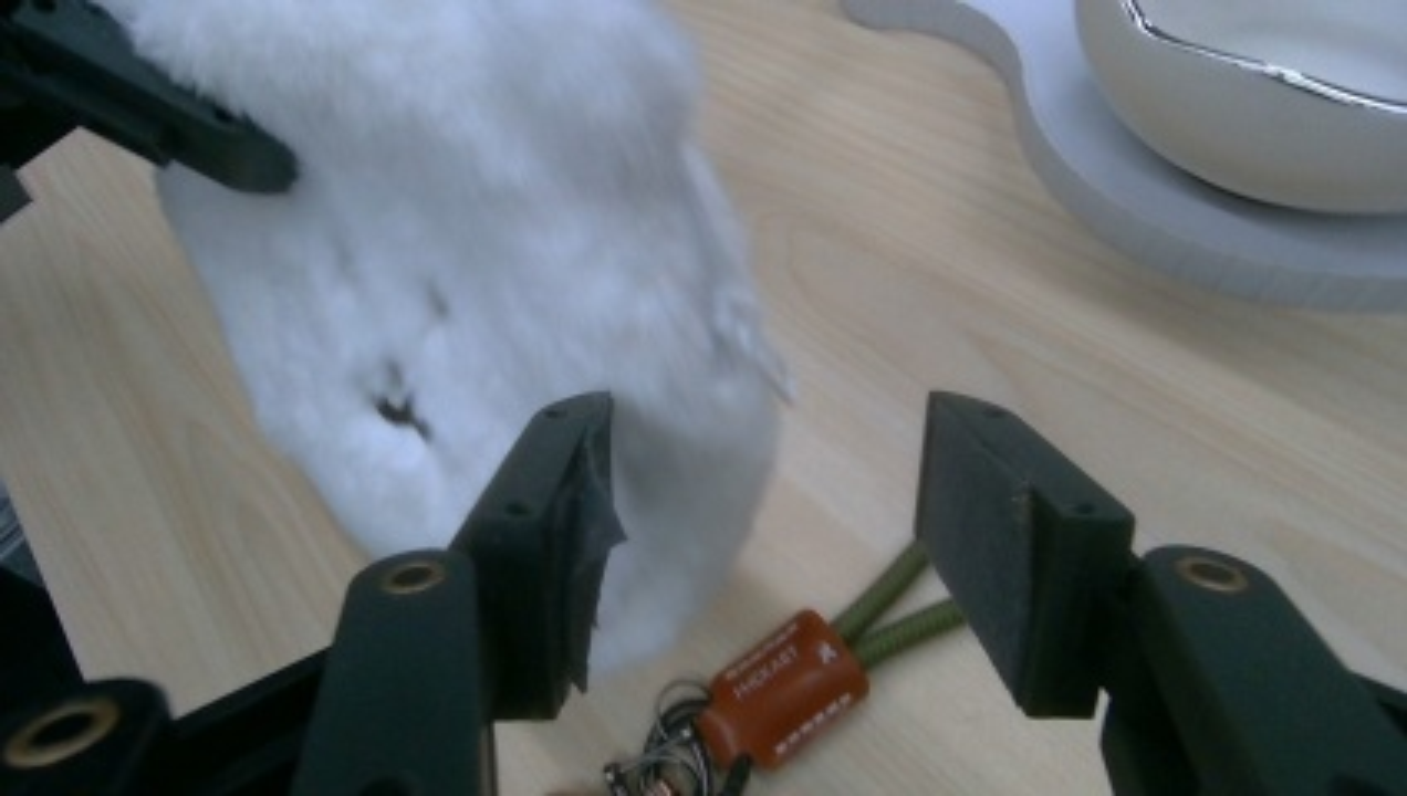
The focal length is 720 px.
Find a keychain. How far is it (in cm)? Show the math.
Position in the image: (741, 721)
Edges: (753, 648), (808, 742)
Span in the image = √((808 − 753)² + (742 − 648)²) = 109 px
True span ≈ 2.5 cm
Depth = focal length × true span ÷ span in the image = 720 × 2.5 ÷ 109 = 16.5 cm
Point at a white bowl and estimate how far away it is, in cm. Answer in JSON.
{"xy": [1252, 87], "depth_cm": 15.0}
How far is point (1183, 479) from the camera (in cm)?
18.2
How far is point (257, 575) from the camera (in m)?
0.23
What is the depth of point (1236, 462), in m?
0.18
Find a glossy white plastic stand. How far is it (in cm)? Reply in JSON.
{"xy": [1262, 253], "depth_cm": 19.0}
